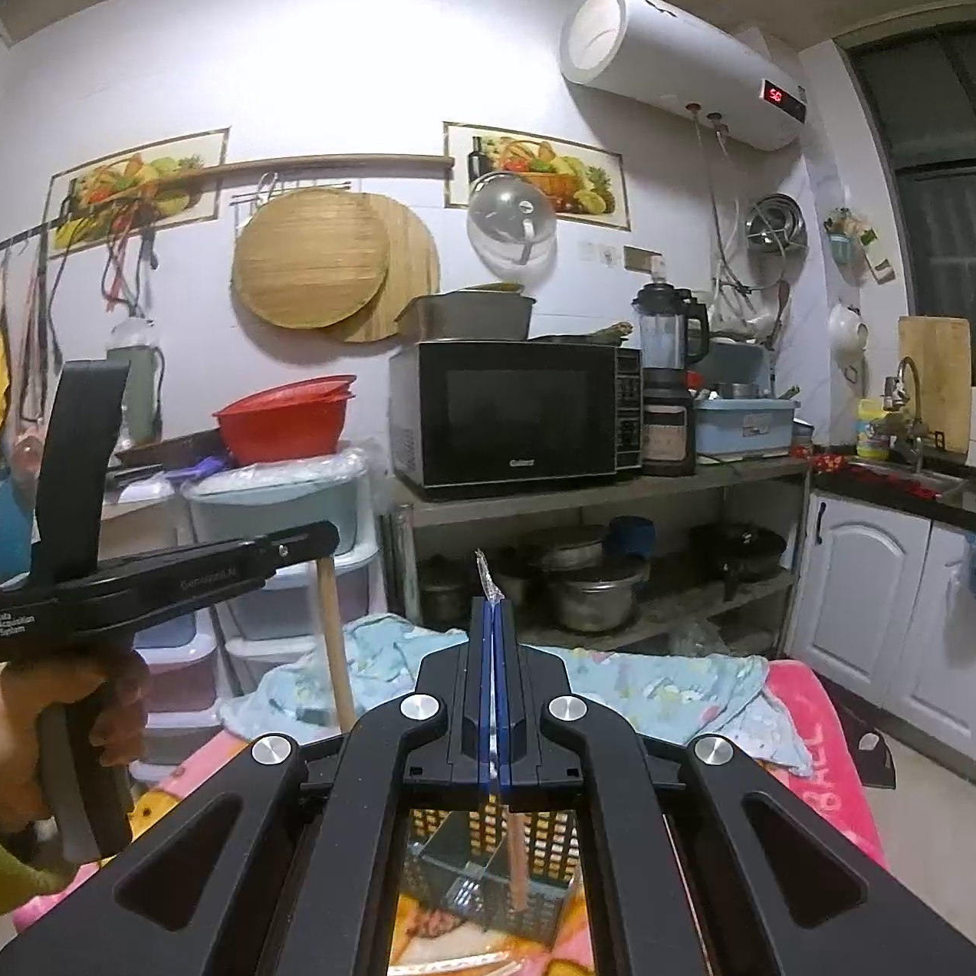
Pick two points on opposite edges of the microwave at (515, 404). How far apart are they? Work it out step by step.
Actual size ≈ 26.6 cm
Endpoints: (515, 341), (515, 486)
Apparent size = 486 − 341 = 145 px
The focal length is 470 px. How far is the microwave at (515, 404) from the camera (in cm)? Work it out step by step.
Distance = focal length × actual size ÷ apparent size = 470 × 26.6 ÷ 145 = 86.2 cm
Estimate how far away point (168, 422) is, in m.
0.945
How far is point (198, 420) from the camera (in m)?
0.973
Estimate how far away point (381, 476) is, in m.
0.848
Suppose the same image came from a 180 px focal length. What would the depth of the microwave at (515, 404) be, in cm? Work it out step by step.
Distance = focal length × actual size ÷ apparent size = 180 × 26.6 ÷ 145 = 33.0 cm
